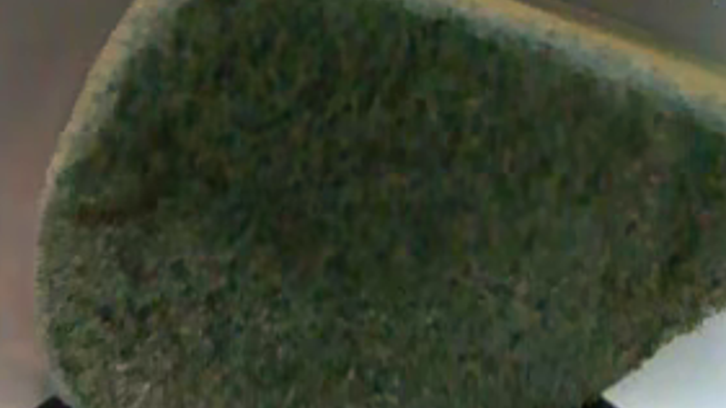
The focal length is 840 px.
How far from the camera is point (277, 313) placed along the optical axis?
8.2 centimetres

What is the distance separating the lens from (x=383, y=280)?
0.081 metres

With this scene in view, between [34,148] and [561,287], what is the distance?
5.5cm

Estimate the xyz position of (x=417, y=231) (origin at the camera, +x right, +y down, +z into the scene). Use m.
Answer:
(0.005, 0.002, 0.079)

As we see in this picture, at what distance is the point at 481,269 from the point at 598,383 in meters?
0.017

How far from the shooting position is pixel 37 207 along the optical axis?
0.292 feet

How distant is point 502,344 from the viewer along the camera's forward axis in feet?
0.275

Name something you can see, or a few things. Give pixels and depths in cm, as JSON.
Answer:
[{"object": "sponge", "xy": [399, 246], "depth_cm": 8.0}]

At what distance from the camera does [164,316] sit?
8.2 cm

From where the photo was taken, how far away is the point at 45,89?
0.276 feet

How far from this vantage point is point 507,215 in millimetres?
79

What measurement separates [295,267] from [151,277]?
0.014 m

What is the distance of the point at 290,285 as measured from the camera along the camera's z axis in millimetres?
81

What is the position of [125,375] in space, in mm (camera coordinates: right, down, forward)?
(-24, 17, 84)

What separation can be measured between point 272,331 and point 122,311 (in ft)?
0.048
